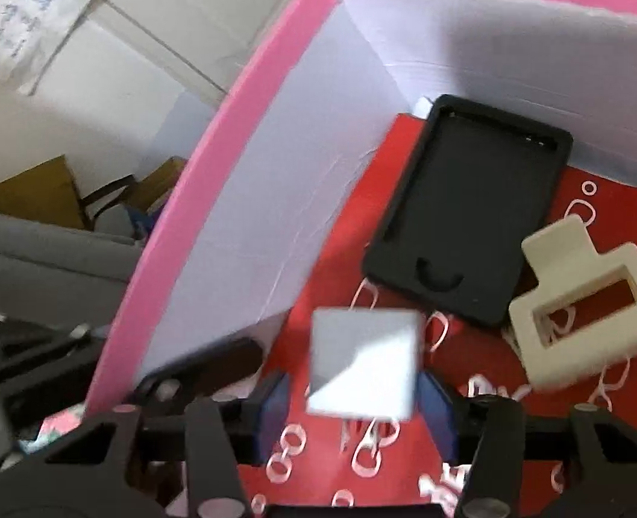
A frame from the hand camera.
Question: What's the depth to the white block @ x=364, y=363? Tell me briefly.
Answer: Along the camera's viewing axis, the white block @ x=364, y=363 is 149 millimetres out.

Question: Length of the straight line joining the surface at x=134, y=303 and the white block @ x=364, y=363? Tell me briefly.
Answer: distance from the surface at x=134, y=303 to the white block @ x=364, y=363 is roughly 78 millimetres

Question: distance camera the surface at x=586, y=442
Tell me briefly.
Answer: From the lens, the surface at x=586, y=442 is about 68 millimetres away.

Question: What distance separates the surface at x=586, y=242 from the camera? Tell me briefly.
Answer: The surface at x=586, y=242 appears at a camera distance of 134 millimetres.

